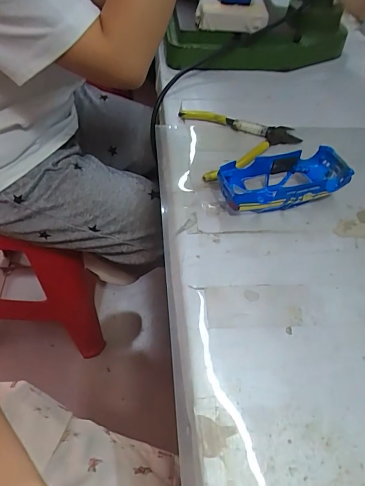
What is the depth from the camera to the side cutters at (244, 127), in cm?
44.9
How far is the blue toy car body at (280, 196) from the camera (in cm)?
38.2
